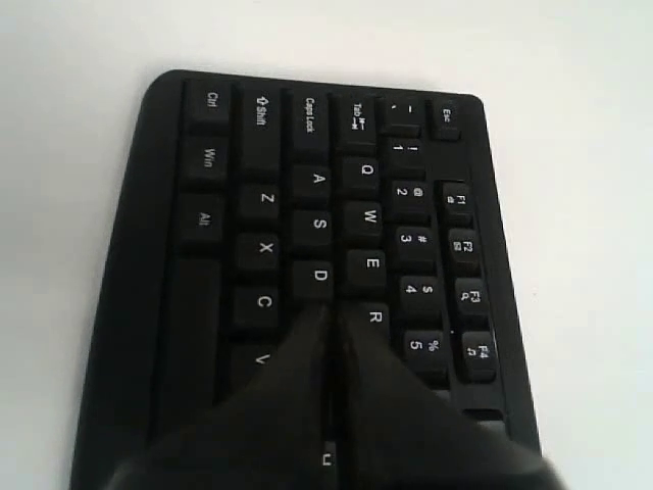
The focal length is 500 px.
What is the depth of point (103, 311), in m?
0.16
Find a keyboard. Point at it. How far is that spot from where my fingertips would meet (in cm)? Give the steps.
Where the fingertips would meet: at (332, 365), depth ≈ 12.0 cm
Keyboard: at (275, 196), depth ≈ 18.0 cm
Forward = object depth - fingertip depth = 18.0 - 12.0 = 6.0 cm
Right of the fingertips ≈ -2.0 cm
Down from the fingertips ≈ -4.4 cm
Distance = √(forward² + right² + down²) = √(6.0² + (-2.0)² + (-4.4)²) = 7.7 cm
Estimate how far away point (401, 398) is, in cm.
7.4
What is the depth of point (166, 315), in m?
0.16
